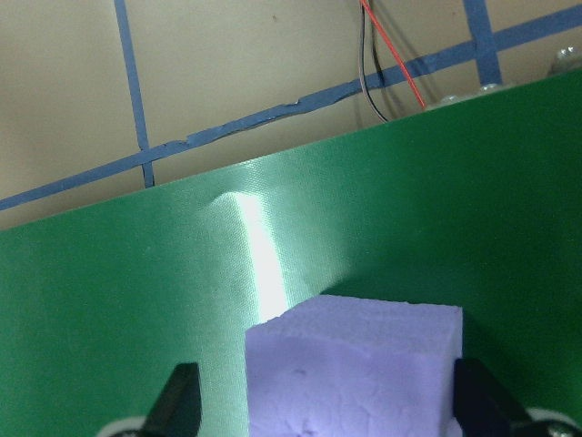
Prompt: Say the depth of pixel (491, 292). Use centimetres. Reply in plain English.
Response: Pixel (491, 292) lies at roughly 15.7 cm from the camera.

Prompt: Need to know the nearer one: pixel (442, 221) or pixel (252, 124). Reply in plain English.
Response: Of pixel (252, 124) and pixel (442, 221), the one nearer the lens is pixel (442, 221).

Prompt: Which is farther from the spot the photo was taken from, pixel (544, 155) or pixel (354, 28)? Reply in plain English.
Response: In terms of distance to the camera, between pixel (544, 155) and pixel (354, 28) the larger belongs to pixel (354, 28).

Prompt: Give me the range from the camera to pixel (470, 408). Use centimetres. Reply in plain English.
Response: In camera coordinates, pixel (470, 408) has a depth of 13.2 cm.

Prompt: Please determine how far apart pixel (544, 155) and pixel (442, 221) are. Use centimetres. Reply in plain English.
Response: The Euclidean distance from pixel (544, 155) to pixel (442, 221) measures 4.1 cm.

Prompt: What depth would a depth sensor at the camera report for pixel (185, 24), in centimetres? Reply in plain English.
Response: Measured from the camera, pixel (185, 24) is 30.0 cm away.

